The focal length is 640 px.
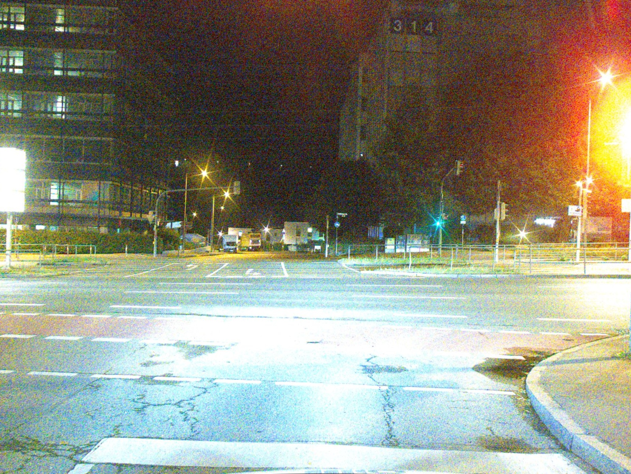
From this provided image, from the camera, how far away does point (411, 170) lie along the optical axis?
2069 inches

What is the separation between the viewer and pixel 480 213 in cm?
5927

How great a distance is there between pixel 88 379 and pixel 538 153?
49.6 m

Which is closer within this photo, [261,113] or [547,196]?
[261,113]

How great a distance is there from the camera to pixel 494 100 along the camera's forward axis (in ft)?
177

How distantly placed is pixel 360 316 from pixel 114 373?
637 centimetres

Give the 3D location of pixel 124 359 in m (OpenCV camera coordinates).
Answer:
(-2.36, 1.44, 7.91)

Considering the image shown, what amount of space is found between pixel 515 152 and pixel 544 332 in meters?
44.4

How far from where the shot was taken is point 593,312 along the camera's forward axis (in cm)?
1415

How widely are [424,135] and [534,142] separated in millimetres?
8949

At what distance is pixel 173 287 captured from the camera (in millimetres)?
18635

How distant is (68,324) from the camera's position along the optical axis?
422 inches

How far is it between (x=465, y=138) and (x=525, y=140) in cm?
488

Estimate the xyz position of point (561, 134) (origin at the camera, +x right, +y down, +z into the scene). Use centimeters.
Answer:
(1921, -759, 4948)

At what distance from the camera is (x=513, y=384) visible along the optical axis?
23.5 feet

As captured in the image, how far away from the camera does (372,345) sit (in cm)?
936

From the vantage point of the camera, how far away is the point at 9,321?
1100cm

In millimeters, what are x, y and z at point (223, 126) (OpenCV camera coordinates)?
(-4507, -5159, 31224)

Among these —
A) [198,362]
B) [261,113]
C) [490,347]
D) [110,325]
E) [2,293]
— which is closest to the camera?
[198,362]

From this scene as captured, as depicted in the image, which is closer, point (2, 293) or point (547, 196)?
point (2, 293)

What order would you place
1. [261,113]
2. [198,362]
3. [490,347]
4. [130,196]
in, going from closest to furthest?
1. [198,362]
2. [490,347]
3. [261,113]
4. [130,196]

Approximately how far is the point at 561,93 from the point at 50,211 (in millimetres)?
45503

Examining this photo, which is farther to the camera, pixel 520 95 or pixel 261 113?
pixel 520 95
